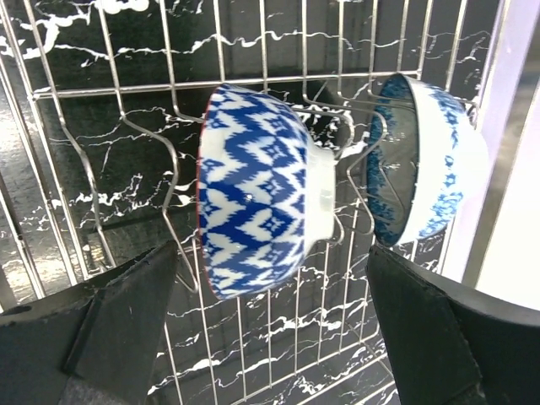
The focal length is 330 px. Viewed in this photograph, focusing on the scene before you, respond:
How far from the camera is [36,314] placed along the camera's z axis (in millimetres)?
71

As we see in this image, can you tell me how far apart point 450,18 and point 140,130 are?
11.70 inches

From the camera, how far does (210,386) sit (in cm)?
33.5

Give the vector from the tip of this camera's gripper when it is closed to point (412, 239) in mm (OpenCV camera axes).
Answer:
(88, 1, 56)

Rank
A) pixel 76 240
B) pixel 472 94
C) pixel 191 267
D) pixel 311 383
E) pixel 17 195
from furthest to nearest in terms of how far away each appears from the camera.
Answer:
pixel 311 383
pixel 472 94
pixel 191 267
pixel 76 240
pixel 17 195

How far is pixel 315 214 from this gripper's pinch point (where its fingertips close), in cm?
2.7

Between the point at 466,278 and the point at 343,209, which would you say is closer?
the point at 466,278

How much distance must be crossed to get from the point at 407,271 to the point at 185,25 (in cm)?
19.2

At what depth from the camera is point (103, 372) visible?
0.282 feet

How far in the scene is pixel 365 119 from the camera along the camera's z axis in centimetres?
30.2

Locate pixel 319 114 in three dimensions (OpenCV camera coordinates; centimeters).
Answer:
(3.8, -7.6, 27.4)

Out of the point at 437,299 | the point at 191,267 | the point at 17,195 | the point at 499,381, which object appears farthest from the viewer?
the point at 191,267

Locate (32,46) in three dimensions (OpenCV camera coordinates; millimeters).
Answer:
(-127, -84, 173)

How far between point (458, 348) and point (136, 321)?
0.092 m

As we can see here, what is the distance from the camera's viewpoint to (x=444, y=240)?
45.2cm

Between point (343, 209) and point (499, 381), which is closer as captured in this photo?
point (499, 381)

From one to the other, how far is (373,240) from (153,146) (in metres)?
0.259

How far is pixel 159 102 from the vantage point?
0.699 feet

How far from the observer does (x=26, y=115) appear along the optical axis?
0.182 metres

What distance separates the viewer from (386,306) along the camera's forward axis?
12.2 cm

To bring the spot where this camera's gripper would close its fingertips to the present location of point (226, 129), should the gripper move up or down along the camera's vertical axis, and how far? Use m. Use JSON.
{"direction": "up", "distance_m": 0.051}

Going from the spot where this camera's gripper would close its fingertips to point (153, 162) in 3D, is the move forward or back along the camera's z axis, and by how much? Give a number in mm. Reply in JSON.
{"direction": "forward", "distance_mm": 76}

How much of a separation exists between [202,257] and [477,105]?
348 millimetres

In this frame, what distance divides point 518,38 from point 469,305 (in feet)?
1.238

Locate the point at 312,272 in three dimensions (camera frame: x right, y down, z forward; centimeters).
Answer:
(4.1, 7.0, 34.5)

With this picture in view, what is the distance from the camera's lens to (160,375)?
0.298 metres

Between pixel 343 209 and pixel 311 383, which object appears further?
pixel 311 383
